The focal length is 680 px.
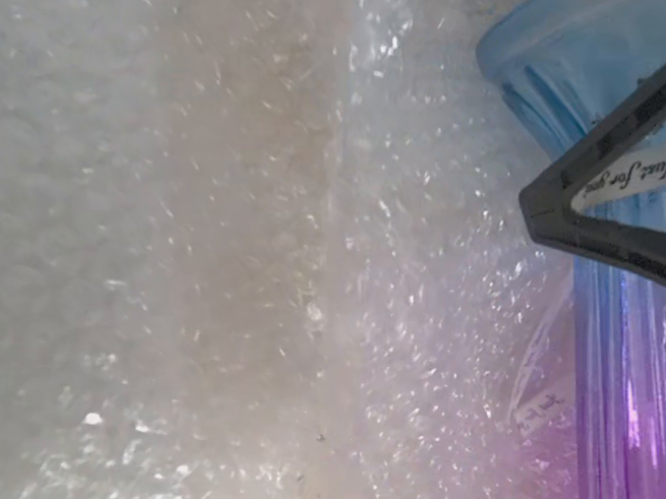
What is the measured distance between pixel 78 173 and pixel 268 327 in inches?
2.45

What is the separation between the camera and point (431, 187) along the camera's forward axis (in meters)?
0.225

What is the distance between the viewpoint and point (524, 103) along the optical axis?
8.24 inches

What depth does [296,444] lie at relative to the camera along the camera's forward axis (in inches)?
7.65

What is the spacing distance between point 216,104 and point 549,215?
94mm

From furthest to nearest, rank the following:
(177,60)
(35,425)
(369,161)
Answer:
1. (369,161)
2. (177,60)
3. (35,425)

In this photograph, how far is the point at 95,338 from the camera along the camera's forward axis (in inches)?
6.70

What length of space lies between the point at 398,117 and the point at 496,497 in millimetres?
125

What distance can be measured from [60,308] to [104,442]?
0.033 meters

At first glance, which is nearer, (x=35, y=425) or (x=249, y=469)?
(x=35, y=425)

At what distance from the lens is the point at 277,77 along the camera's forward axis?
0.201m

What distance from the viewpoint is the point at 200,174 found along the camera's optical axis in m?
0.187

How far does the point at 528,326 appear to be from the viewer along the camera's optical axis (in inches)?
9.51

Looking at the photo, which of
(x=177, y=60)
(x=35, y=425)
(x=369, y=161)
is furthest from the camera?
(x=369, y=161)

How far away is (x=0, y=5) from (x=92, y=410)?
9.1cm

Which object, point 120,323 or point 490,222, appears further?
point 490,222

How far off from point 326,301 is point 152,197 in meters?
0.057

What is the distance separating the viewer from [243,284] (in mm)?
190

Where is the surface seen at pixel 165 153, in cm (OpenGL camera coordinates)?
(-4.3, 2.2, -18.3)

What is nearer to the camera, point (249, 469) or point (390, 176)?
point (249, 469)

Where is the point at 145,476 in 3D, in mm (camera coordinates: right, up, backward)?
(-49, -56, -173)

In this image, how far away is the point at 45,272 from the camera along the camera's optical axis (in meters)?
0.166

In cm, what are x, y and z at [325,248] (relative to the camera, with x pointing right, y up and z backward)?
(-0.2, -0.1, -20.4)
